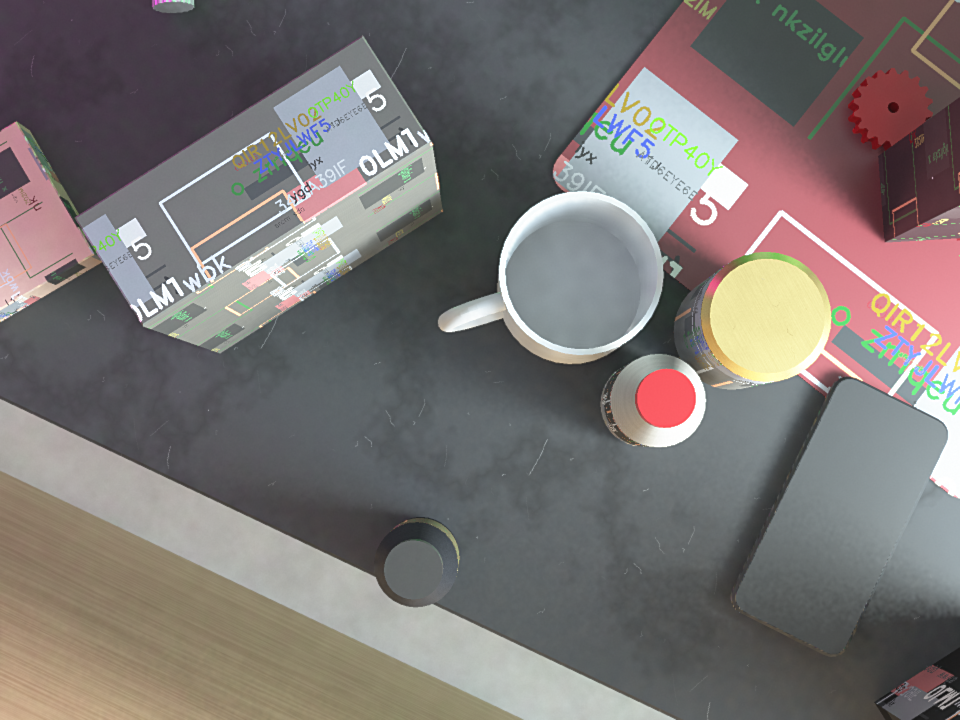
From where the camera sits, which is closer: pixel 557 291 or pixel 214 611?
pixel 557 291

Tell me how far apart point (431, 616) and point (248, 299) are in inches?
33.46

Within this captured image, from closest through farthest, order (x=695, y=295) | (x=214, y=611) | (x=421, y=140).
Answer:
(x=421, y=140) → (x=695, y=295) → (x=214, y=611)

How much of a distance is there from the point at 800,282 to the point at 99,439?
1.342 ft

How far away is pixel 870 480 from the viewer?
0.92 meters

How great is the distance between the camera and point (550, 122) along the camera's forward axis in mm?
936

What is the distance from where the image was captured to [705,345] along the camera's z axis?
2.679 ft

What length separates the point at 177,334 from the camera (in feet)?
2.58

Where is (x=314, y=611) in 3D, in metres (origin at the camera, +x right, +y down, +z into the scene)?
(-0.167, 0.253, 1.612)

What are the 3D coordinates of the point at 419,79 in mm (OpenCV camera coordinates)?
(-35, -164, 938)

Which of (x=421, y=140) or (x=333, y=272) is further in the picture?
(x=333, y=272)

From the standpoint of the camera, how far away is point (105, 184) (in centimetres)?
93.4

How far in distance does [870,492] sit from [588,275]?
0.668 ft

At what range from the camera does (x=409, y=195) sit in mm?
814

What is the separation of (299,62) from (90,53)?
12.3 centimetres

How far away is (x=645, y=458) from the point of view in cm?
92.6

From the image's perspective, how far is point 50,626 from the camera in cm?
106.2

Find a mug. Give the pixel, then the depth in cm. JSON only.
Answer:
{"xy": [572, 279], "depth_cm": 92.6}

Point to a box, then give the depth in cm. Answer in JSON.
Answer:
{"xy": [269, 204], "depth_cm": 71.8}
